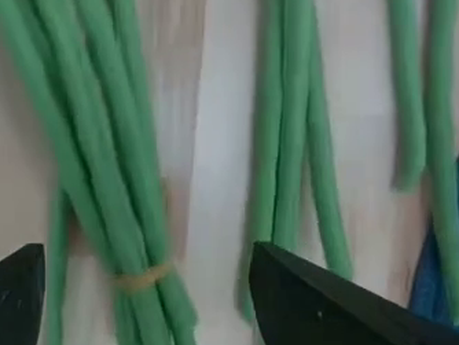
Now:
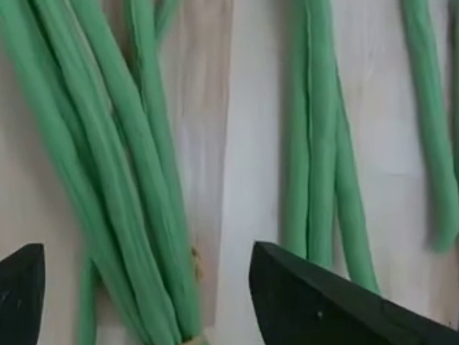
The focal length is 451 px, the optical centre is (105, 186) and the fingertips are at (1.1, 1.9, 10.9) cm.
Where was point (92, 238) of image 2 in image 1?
[66, 172]
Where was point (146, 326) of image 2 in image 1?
[115, 253]
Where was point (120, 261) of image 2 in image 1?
[93, 199]
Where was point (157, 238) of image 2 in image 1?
[131, 180]
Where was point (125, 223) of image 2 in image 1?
[100, 166]
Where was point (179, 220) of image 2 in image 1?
[152, 162]
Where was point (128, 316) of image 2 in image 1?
[100, 250]
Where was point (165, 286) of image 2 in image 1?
[137, 220]
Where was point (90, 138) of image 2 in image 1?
[64, 74]
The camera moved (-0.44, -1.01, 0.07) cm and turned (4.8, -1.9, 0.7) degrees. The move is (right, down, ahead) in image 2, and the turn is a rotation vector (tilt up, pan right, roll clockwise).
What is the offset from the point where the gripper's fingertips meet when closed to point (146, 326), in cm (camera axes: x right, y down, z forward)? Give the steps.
Match in image 1: (115, 253)
Lens distortion: small
Corrected for the turn = (115, 253) rotated by (-4.8, 1.9, -0.7) degrees = (131, 292)
Disparity in y = 292 - 326 = -34 px
Pixels from centre = 292 - 186 = 106 px
Depth = (focal length · move down - pixels from centre · move ahead) / disparity = (451 · (-1.01) - 106 · 0.07) / (-34) = (-455.51 - 7.42) / (-34) = -462.93 / (-34) = 13.6 cm
Right of the camera = (x - centre x) · depth / focal length = (146 - 105) · 13.6 / 451 = 1.2 cm
Down from the camera = (y - centre y) · depth / focal length = (326 - 186) · 13.6 / 451 = 4.2 cm
From the fingertips = (right, down, depth) - fingertips = (1.2, 4.2, 13.6) - (1.1, 1.9, 10.9) = (0.1, 2.3, 2.7) cm
Between the fingers? no
